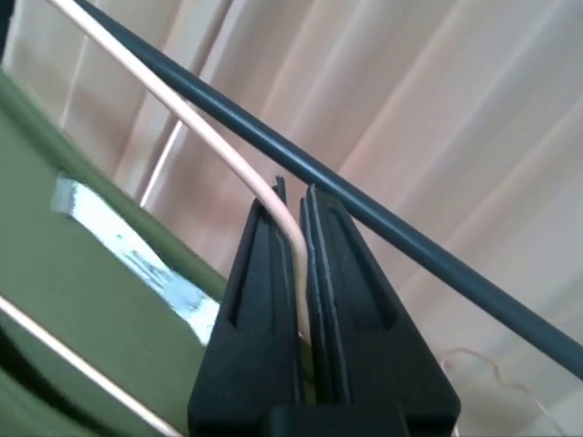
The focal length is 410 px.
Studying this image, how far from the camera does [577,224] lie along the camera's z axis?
496 mm

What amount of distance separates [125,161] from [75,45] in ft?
0.59

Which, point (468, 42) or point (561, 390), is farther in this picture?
point (561, 390)

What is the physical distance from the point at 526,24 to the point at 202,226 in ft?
1.58

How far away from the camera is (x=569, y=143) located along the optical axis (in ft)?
1.52

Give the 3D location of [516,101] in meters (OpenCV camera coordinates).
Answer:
(0.241, -0.127, 0.459)

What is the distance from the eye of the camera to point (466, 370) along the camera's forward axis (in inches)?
24.63

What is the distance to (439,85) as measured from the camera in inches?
18.60

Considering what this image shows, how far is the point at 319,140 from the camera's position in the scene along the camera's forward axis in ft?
1.77

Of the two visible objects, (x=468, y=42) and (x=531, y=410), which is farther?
(x=531, y=410)

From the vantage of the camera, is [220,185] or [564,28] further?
[220,185]

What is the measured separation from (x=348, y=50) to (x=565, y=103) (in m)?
0.23

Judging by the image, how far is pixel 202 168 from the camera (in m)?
0.60

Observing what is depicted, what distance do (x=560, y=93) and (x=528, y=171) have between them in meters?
0.09

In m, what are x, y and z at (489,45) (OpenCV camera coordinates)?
(0.206, -0.182, 0.443)

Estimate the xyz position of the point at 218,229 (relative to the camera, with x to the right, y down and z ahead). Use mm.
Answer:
(-114, 18, 639)

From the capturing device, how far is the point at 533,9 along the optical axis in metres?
0.42

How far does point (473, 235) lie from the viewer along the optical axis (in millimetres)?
542

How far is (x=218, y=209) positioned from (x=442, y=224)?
1.032 ft

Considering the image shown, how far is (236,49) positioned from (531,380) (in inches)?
23.77

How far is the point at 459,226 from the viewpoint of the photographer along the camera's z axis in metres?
0.54
